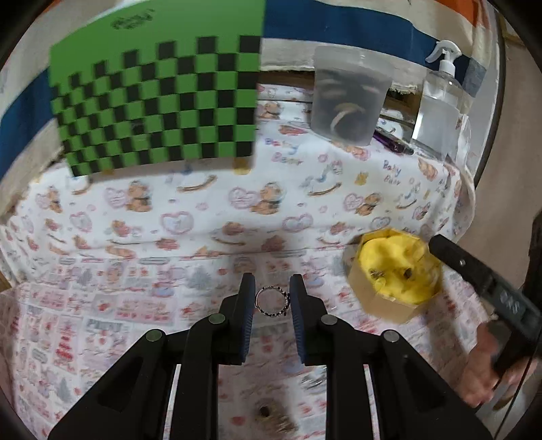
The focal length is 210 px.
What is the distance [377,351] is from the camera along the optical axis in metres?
0.057

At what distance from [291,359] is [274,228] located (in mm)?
141

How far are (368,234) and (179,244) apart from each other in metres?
0.236

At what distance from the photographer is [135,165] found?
13.6cm

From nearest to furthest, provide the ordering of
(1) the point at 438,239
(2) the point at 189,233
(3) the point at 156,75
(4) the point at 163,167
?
1. (3) the point at 156,75
2. (1) the point at 438,239
3. (4) the point at 163,167
4. (2) the point at 189,233

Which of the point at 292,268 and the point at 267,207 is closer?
the point at 267,207

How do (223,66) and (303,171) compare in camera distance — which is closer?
(223,66)

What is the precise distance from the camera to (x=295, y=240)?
0.258 m

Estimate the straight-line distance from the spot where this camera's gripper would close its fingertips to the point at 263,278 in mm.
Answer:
106

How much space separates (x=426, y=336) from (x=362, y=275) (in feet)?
0.408

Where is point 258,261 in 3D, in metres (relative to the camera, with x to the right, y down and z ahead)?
(-0.014, 0.043, 0.250)

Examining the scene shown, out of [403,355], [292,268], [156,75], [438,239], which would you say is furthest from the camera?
[292,268]

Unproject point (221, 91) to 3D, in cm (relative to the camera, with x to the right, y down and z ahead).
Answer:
(-3.2, -8.8, 11.3)

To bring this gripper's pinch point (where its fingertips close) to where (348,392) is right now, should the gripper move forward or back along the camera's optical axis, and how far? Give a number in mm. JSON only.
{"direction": "back", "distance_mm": 91}

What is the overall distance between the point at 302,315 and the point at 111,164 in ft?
0.572

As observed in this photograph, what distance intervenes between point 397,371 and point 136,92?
0.636ft

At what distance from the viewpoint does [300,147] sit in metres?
0.181

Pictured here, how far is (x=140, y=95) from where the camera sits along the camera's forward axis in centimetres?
10.0

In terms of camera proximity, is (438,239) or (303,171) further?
(303,171)

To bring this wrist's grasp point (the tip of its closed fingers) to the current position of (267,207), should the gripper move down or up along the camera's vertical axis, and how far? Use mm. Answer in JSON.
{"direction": "up", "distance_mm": 54}

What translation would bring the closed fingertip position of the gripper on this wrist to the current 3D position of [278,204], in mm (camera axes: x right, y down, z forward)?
(10, -57, 83)

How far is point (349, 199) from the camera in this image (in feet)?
0.762

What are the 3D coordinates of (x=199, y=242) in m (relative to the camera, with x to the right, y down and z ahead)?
(-0.083, 0.019, 0.235)

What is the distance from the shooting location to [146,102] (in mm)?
105

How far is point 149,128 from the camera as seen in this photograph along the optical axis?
119 millimetres

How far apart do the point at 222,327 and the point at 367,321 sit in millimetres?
192

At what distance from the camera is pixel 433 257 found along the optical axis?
21.0 cm
